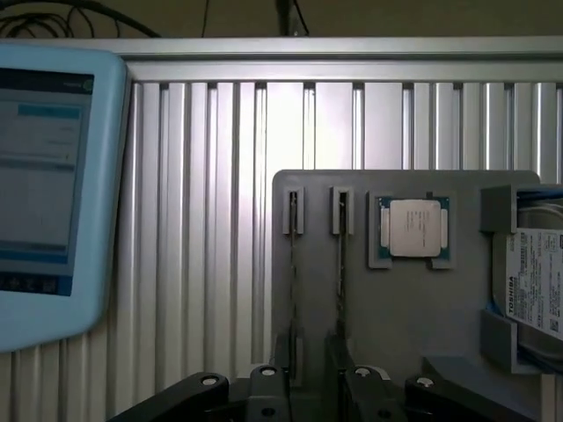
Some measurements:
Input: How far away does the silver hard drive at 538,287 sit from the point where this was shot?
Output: Roughly 21 cm from the viewpoint.
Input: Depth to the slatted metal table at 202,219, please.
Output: That's 28 cm.
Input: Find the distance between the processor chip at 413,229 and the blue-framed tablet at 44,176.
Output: Best guess: 28 cm.
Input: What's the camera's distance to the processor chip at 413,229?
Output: Its depth is about 25 cm.
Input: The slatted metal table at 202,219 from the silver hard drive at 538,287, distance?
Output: Around 24 cm.
